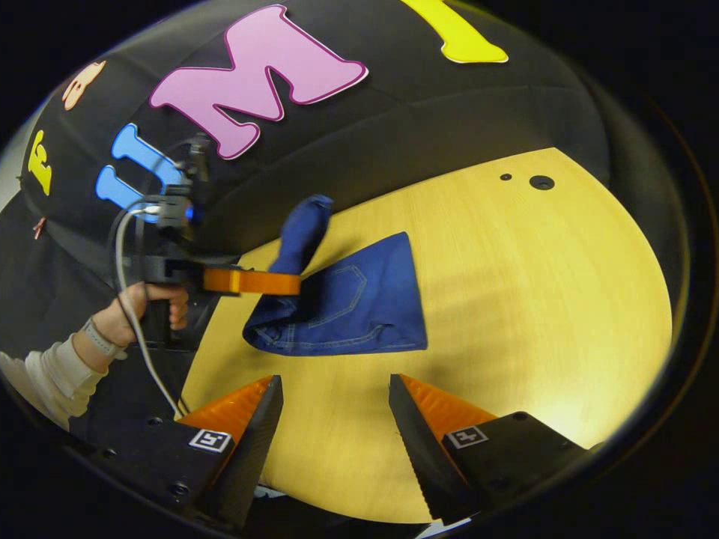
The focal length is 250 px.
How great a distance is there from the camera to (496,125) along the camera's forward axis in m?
0.365

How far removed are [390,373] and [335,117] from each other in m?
0.512

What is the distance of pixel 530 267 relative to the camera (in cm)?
29.9

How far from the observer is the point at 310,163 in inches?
18.57

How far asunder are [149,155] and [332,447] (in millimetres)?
803

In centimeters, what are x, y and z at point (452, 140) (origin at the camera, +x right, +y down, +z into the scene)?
(21.1, -31.1, 41.9)

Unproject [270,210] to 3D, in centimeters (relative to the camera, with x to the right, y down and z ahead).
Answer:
(-23.6, -18.4, 60.1)

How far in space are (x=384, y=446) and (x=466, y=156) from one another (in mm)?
642

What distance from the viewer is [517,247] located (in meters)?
0.329

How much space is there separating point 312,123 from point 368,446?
629mm

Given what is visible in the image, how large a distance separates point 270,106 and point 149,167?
0.376 meters

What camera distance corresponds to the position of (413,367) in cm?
31.2

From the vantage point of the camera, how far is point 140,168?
371 mm

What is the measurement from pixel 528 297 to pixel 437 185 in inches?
14.04

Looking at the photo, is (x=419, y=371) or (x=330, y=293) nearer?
(x=419, y=371)

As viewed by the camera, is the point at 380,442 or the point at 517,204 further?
the point at 517,204

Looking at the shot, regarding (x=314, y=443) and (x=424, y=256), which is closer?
(x=314, y=443)

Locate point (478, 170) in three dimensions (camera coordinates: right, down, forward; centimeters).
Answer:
(28.8, -26.0, 46.9)

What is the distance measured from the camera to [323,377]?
1.223ft

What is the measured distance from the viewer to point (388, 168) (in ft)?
1.643

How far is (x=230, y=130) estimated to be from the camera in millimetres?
360
